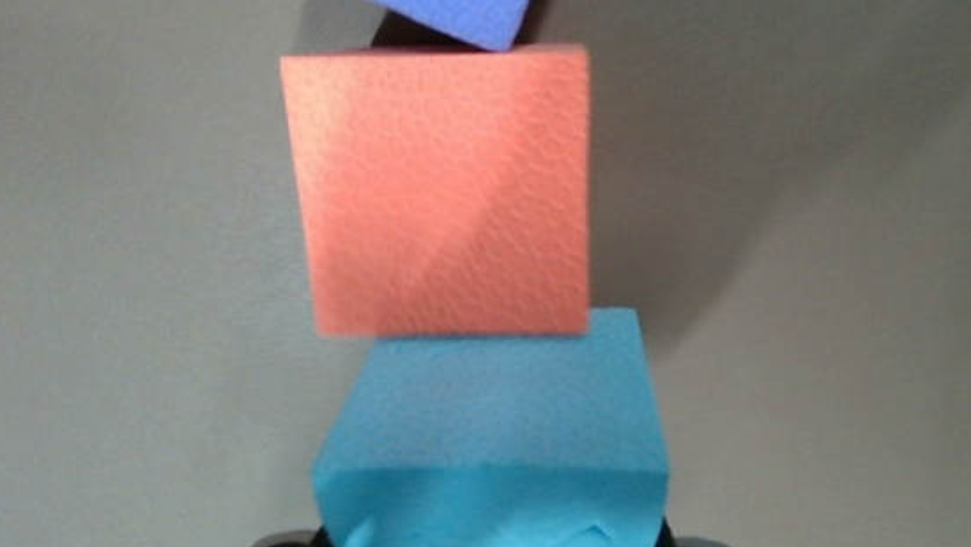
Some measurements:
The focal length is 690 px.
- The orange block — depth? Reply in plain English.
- The depth of the orange block is 13.8cm.
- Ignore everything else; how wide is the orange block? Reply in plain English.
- The span of the orange block from edge to edge is 5.9cm.
